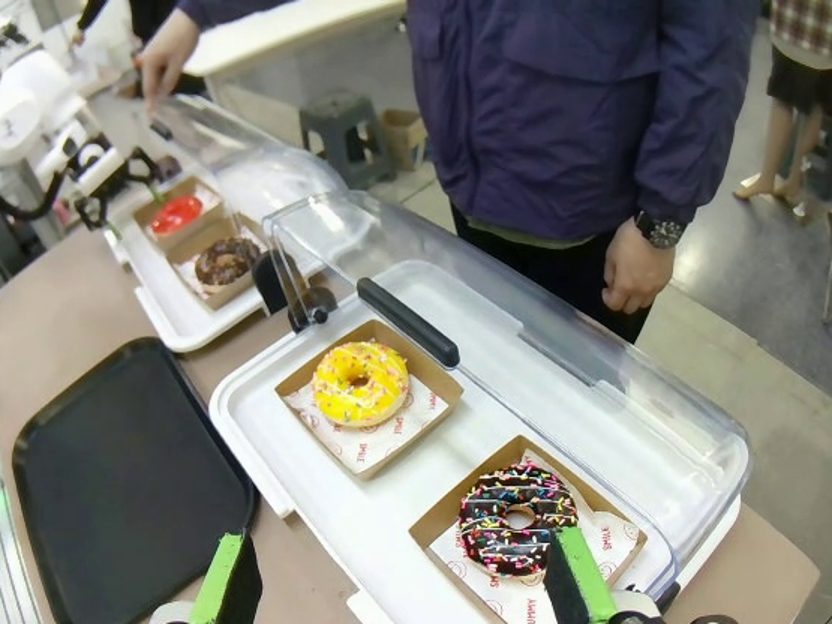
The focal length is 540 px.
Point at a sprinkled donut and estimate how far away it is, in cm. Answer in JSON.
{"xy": [507, 551], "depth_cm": 39.1}
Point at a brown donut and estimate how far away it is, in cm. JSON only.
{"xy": [228, 258], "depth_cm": 67.9}
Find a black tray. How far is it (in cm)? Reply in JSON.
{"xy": [131, 486], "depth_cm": 51.1}
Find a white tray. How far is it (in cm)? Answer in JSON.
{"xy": [281, 456], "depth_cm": 50.7}
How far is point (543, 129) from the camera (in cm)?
54.6
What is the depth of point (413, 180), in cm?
227.0
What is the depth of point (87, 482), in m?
0.520
